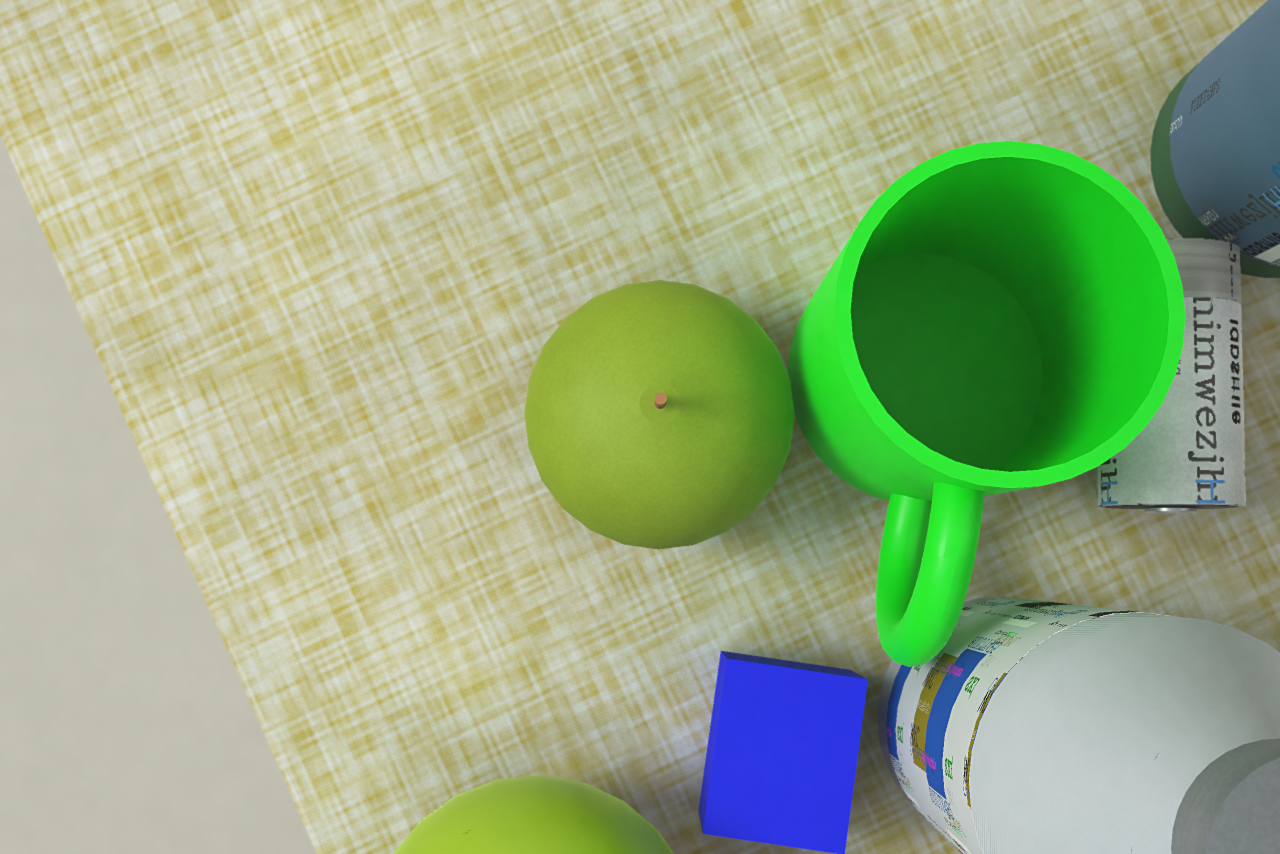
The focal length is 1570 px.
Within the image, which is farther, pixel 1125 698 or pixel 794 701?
pixel 794 701

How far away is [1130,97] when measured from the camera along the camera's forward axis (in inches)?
15.55

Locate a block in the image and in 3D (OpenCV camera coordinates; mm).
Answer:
(782, 752), at (32, 73, 352)

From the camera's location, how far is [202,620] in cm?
100.6

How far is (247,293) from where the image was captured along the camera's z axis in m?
0.39

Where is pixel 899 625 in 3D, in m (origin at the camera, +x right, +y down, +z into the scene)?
(0.052, 0.040, 0.318)

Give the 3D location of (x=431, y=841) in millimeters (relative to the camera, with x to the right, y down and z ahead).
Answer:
(-44, 87, 331)

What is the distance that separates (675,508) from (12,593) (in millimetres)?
790

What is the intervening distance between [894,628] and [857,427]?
4.5 cm

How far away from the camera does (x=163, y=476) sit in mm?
389

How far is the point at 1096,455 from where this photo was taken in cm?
29.0

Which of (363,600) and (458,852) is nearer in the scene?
(458,852)

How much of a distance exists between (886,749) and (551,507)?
0.10 m

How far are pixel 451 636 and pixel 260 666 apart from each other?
0.05m

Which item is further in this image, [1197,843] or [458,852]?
[458,852]

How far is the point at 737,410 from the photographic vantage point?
1.102ft

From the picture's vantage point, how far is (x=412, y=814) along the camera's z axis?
1.251 feet

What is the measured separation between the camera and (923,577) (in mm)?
304
